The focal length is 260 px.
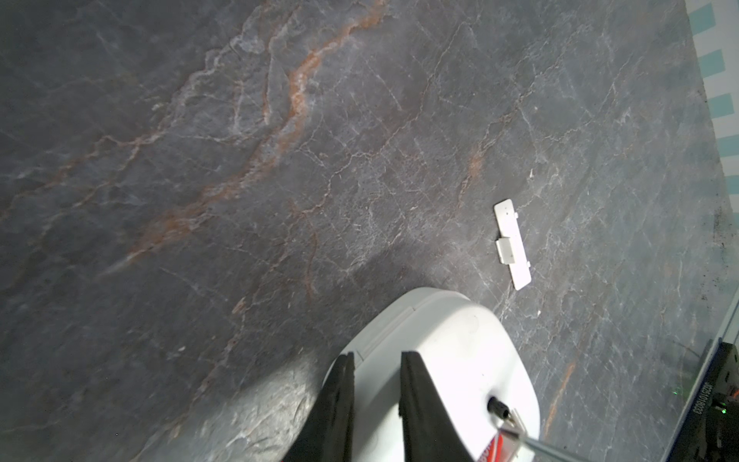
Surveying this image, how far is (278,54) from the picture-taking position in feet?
0.391

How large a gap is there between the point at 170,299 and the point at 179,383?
3.1cm

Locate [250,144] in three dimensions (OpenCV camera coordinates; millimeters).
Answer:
(-54, -33, 113)

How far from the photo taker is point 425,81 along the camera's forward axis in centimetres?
15.2

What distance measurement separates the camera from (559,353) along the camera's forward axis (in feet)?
0.635

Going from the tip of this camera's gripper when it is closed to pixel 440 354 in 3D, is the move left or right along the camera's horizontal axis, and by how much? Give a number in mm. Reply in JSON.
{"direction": "right", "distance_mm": 28}

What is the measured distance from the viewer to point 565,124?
0.207 m

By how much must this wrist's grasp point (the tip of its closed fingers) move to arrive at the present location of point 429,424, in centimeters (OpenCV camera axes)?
(1.4, -0.4, -3.1)

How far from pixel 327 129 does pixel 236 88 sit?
4.1cm

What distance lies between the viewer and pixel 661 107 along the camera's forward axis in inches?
11.03

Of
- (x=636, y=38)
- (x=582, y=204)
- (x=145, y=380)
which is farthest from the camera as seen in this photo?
(x=636, y=38)

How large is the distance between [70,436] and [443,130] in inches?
7.89

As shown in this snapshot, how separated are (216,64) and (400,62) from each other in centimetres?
9.3

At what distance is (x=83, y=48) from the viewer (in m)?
0.092

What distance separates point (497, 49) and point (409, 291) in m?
0.165

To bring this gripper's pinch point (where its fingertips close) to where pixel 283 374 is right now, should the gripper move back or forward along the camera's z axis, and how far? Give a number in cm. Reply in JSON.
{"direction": "forward", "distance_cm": 2.0}

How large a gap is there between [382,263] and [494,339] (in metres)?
0.063

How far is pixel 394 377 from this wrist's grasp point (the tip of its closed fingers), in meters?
0.010

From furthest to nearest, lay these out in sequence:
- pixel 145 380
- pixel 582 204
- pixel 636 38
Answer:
pixel 636 38, pixel 582 204, pixel 145 380

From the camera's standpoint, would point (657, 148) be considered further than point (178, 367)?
Yes

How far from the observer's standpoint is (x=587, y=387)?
206mm

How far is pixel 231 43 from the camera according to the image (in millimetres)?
111

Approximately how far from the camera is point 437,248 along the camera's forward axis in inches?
5.96

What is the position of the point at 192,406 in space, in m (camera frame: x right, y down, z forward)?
(-0.071, 0.067, 0.101)

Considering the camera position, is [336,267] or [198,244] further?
[336,267]

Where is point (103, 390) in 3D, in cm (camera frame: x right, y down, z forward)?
(-9.5, 5.5, 9.1)
